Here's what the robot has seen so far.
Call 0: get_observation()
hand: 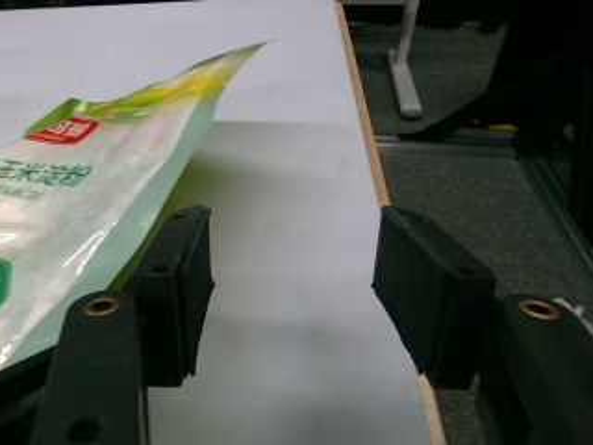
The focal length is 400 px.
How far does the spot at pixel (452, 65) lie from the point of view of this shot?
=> 168.0 cm
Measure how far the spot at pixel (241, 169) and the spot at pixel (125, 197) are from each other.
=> 10.1 cm
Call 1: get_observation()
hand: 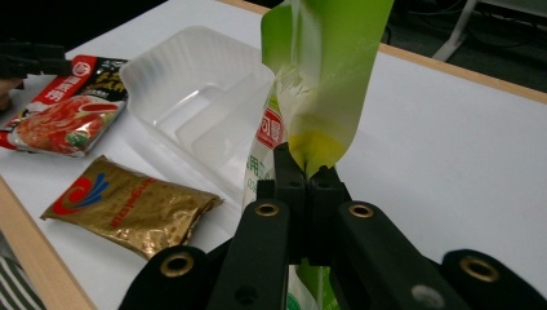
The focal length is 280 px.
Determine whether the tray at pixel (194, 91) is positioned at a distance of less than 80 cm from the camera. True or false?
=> true
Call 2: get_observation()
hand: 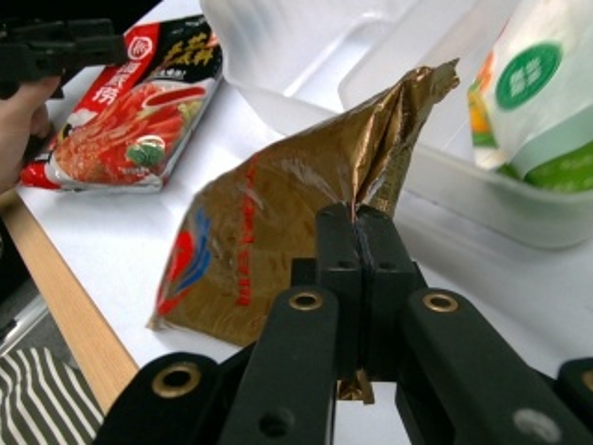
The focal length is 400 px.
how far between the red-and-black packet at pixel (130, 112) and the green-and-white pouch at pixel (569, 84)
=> 29.0 cm
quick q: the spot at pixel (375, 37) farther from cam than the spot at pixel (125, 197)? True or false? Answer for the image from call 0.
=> true
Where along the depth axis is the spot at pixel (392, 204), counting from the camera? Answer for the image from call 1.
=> 29.3 cm
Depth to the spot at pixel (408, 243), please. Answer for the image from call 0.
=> 8.9 cm
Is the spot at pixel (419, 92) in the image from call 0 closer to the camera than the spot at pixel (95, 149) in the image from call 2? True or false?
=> false
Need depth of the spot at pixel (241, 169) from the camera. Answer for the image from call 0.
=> 20.8 cm
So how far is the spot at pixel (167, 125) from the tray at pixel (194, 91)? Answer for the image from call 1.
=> 7.3 cm
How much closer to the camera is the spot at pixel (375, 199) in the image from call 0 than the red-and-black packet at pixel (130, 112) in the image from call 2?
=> 11.9 cm
